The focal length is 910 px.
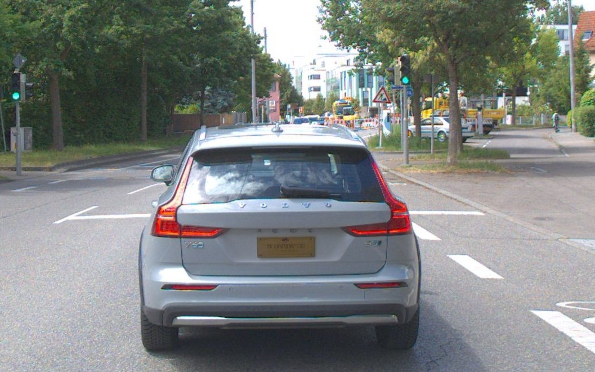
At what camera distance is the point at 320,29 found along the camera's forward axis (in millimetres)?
42337

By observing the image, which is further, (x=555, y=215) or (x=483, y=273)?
(x=555, y=215)

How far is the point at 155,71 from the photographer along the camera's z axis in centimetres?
5240

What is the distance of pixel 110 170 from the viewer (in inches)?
1293

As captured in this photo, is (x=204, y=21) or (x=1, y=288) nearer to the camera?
(x=1, y=288)

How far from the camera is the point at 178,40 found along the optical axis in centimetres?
5589

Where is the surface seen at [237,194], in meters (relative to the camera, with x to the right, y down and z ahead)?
(-0.39, 0.05, 5.87)

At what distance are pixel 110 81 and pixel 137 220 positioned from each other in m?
39.4

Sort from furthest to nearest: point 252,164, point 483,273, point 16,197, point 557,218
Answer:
point 16,197, point 557,218, point 483,273, point 252,164

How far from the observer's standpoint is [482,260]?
10.3 m

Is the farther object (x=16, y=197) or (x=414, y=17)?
(x=414, y=17)

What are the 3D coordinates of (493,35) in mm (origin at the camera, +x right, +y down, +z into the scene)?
(5138, -3779, 24114)

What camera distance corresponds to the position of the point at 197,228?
17.8 ft

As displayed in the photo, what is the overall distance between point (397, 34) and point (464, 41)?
271 centimetres

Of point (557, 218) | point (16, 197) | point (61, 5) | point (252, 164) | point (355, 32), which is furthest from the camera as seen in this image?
point (355, 32)

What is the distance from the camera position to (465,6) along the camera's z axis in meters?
22.5

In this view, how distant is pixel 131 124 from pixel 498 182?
125ft

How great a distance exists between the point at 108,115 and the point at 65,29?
21.7 metres

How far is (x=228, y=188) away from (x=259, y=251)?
0.76 meters

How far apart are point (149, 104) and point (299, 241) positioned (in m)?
54.8

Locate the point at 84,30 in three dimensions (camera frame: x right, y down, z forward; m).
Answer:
(-8.09, -5.59, 33.71)

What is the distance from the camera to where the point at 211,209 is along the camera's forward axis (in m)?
5.36

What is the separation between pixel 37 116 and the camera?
45494 mm
